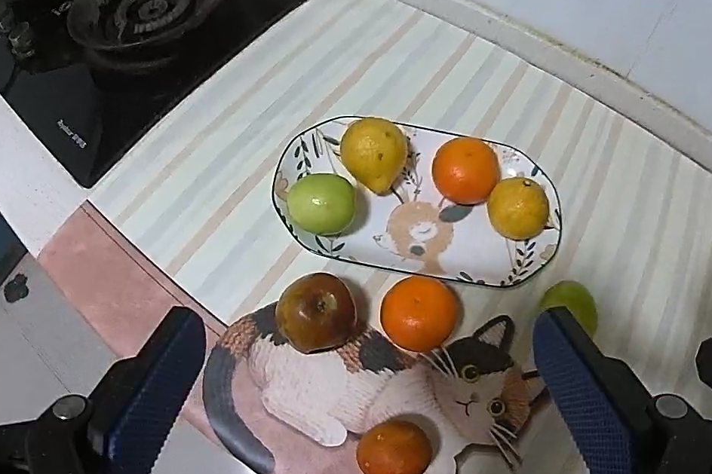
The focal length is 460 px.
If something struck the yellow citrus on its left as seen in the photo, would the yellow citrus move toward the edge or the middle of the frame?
the edge
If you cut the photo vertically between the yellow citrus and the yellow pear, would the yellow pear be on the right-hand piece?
no
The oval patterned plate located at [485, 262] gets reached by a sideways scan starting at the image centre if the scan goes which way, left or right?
right
